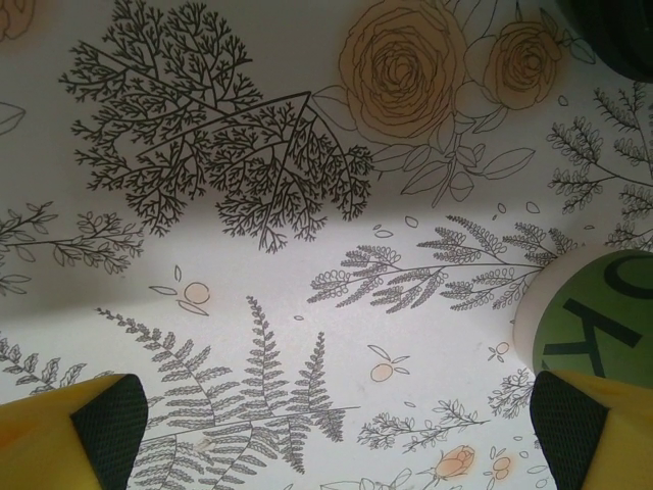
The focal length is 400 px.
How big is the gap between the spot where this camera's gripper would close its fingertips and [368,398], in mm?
63

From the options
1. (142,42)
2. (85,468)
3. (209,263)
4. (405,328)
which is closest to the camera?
(85,468)

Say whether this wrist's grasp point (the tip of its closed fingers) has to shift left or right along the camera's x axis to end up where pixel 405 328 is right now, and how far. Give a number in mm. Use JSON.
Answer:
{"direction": "right", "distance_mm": 26}

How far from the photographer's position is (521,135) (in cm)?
13.3

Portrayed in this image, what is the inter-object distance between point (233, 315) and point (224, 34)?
0.08 meters

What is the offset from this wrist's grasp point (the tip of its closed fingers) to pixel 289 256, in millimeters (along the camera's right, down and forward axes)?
(-15, -31, 32)

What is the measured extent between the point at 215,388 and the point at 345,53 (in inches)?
4.44

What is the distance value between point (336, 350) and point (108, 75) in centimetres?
10.7

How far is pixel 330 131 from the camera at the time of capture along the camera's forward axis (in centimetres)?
11.7

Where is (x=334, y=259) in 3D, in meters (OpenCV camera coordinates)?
(0.001, 0.005, 0.130)

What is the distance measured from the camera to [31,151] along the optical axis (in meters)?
0.10

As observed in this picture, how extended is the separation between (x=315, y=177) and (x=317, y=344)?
58mm

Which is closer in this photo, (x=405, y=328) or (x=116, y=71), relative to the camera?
(x=116, y=71)

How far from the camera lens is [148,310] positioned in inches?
4.70

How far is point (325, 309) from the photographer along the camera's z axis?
0.442 feet

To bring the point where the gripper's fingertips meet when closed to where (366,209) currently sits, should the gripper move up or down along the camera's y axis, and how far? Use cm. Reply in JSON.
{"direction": "up", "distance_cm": 4.6}

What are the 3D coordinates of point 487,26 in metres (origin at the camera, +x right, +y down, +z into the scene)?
(0.048, -0.066, 0.119)

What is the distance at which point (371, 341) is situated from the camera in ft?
0.47

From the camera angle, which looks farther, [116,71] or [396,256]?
[396,256]

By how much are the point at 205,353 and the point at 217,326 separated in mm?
11

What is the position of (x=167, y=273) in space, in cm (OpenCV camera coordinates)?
(-4.8, 0.8, 11.8)

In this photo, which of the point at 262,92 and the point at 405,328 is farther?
the point at 405,328

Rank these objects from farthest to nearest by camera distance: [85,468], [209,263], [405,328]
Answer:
[405,328] → [209,263] → [85,468]

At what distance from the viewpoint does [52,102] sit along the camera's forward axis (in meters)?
0.10

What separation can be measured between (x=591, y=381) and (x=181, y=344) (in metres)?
0.11

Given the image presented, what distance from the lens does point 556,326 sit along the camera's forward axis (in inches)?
5.37

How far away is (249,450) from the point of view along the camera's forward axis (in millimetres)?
144
